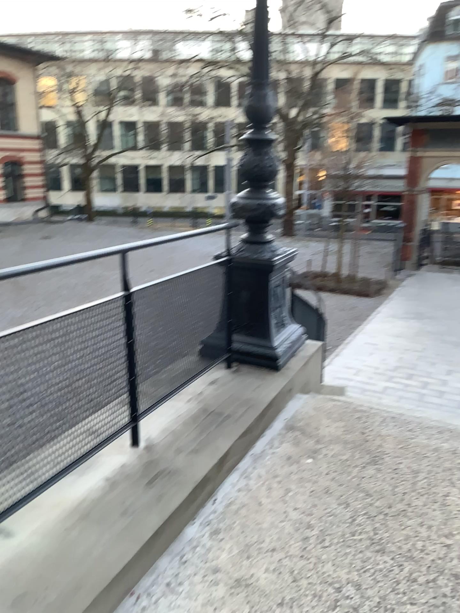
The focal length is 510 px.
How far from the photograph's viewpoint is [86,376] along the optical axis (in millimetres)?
2197

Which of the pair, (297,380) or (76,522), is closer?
(76,522)

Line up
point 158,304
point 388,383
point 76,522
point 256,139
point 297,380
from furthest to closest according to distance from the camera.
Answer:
point 388,383 > point 297,380 > point 256,139 > point 158,304 > point 76,522

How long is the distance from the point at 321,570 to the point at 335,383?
2183mm

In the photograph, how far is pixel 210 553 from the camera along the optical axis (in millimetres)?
2070

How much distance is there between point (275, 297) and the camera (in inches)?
145

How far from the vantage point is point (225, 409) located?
2949 millimetres

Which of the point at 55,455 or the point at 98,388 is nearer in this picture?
the point at 55,455

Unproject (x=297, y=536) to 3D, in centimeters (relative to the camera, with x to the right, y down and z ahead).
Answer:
(29, 101, 216)

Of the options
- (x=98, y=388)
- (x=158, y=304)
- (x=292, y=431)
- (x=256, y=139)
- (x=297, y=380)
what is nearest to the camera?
(x=98, y=388)

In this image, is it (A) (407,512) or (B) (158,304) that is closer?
(A) (407,512)

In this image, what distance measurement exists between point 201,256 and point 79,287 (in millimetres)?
1045

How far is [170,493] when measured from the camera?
2.20 metres

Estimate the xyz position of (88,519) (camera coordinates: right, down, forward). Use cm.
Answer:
(-57, 89, 205)

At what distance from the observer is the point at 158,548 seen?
6.66 ft

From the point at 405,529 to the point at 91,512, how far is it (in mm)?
1342

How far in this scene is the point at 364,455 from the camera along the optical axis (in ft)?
9.10

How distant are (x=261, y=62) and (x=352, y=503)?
2.70 meters

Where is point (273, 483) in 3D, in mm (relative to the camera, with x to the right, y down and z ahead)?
(220, 918, 2529)

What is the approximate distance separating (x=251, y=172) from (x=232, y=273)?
2.27 ft

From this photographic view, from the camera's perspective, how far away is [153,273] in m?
2.63

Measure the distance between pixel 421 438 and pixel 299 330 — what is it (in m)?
1.34

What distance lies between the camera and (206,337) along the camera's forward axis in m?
3.21
